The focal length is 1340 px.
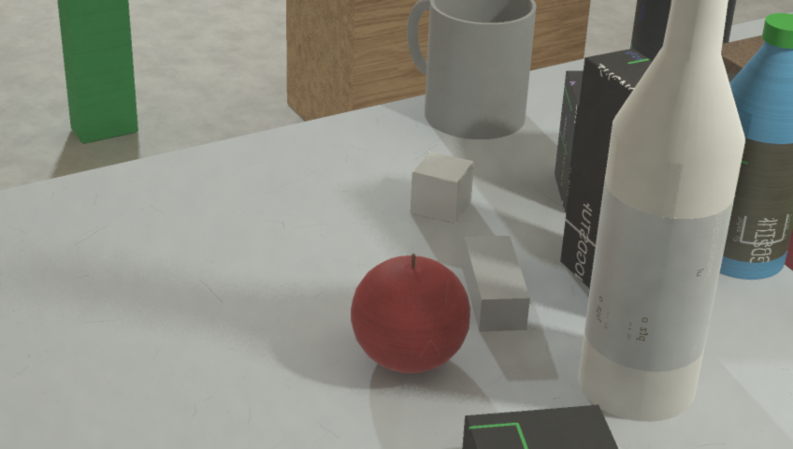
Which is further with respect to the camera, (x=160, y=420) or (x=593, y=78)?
(x=593, y=78)

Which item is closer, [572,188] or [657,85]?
[657,85]

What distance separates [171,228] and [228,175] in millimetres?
90

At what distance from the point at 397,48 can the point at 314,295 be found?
1356 millimetres

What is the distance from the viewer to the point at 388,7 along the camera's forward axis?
7.239ft

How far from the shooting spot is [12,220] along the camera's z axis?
40.04 inches

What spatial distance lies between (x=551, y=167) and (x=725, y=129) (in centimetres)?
37.0

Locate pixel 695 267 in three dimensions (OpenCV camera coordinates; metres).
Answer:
(0.175, 0.025, 0.785)

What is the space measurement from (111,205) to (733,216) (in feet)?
1.540

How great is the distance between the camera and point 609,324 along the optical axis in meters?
0.820

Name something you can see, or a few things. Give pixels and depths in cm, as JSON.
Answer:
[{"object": "bottle", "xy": [764, 158], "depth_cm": 93.0}, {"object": "mug", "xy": [475, 65], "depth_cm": 111.6}]

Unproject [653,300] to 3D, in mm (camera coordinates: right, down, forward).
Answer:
(152, 45, 795)

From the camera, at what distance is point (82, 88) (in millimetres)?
2305

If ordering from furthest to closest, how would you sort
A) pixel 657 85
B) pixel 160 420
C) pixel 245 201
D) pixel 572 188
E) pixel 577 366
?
pixel 245 201 → pixel 572 188 → pixel 577 366 → pixel 160 420 → pixel 657 85

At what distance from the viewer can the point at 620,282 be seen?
80.0 centimetres

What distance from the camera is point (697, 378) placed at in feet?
2.789

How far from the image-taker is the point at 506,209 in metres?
1.056

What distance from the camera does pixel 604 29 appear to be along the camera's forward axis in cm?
287.0
